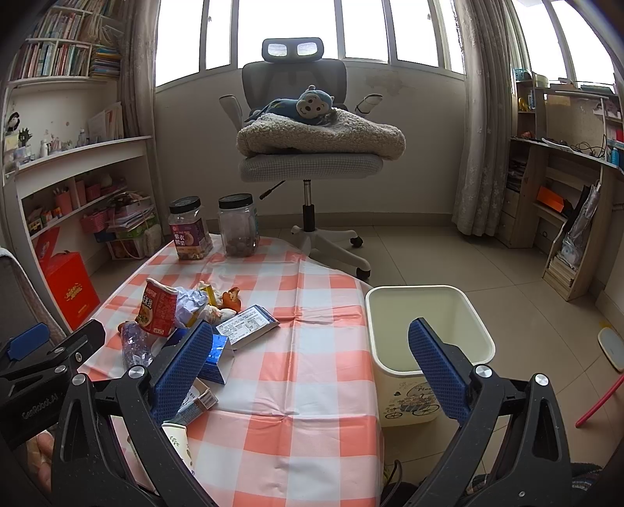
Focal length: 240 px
Q: Depth estimate for the cream plastic waste bin seen at (484, 339), please.
A: Around 33.3 centimeters.
Q: From the camera, how far is the spot at (197, 301)?
A: Around 39.8 centimeters.
Q: Camera distance of the spot at (373, 293)?
A: Around 48.5 centimeters.
Q: Could you estimate how far the spot at (473, 375) is from the camera?
A: Around 6.1 centimeters.
